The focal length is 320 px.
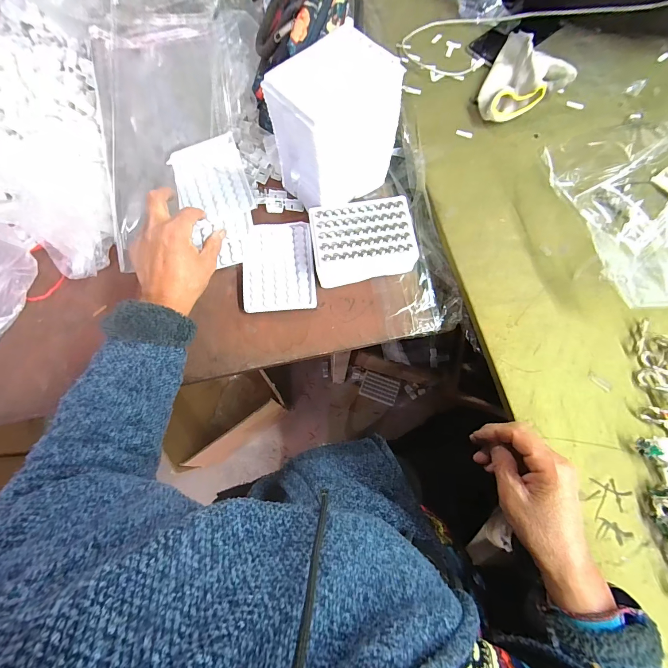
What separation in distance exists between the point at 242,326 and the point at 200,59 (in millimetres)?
387

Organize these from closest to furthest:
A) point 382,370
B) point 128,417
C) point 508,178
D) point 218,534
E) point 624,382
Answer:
point 218,534 < point 128,417 < point 624,382 < point 508,178 < point 382,370

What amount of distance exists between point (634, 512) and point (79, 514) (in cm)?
49.2

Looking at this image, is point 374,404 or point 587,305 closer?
point 587,305

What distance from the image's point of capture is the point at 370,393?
1.093m

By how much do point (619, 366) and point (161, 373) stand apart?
1.665ft

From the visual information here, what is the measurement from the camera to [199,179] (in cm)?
45.4

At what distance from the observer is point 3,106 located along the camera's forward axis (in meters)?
0.481

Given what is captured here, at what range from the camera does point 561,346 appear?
37.0 cm

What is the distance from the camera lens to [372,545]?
243 millimetres

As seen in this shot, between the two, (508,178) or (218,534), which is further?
(508,178)

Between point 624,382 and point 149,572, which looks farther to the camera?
point 624,382

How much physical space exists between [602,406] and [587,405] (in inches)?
0.63

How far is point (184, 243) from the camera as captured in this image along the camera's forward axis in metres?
0.348

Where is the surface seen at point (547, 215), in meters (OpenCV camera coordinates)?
(0.283, -0.157, 0.423)

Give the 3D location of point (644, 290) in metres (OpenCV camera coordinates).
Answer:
(0.367, -0.051, 0.378)

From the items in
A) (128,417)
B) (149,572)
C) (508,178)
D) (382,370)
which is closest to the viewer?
(149,572)

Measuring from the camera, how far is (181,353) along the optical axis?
1.155 feet

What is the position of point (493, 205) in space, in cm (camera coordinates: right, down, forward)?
(21.4, -17.3, 43.1)

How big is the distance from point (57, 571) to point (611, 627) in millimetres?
372

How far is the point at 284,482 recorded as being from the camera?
452 millimetres

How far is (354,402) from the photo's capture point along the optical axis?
109.3 cm

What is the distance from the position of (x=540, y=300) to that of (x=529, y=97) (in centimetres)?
29.2
